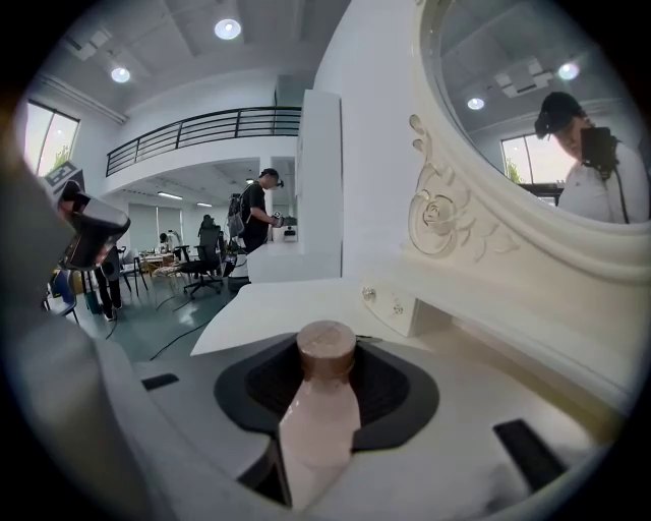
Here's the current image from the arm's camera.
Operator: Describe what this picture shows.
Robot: A wide-angle gripper camera view shows a pinkish bottle-like item with a round cap at a white vanity table, with people and office furniture in the bright room behind it.
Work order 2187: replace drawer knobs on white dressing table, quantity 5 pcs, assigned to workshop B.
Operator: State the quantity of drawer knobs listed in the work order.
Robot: The work order lists 5 pcs.
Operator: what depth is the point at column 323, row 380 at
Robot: 8.5 cm
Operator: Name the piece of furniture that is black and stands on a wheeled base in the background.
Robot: It is an office chair.
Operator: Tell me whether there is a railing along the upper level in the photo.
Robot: Yes, a dark railing runs along the upper level.
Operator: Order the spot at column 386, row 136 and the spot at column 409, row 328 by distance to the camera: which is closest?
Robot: the spot at column 409, row 328
